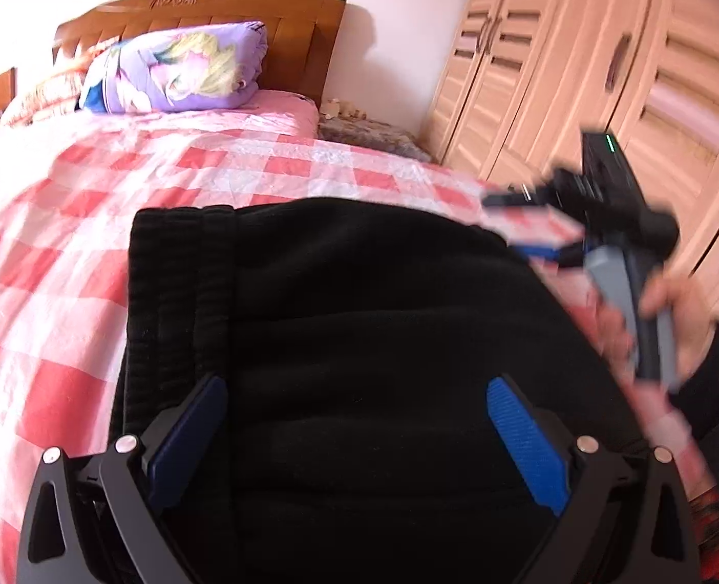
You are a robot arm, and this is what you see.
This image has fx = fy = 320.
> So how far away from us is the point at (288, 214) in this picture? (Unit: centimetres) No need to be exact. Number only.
15
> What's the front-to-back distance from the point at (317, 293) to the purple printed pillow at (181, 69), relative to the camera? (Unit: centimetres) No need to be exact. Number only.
60
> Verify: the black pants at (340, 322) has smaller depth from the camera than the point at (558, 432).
nope
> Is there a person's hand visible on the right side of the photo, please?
Yes, there is
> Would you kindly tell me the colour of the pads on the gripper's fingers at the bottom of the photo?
The pads on the gripper's fingers are blue.
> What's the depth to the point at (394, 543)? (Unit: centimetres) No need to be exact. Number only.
8
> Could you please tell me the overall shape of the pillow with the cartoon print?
Roughly rectangular
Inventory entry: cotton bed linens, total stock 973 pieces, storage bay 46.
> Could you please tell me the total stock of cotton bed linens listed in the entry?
973 pieces
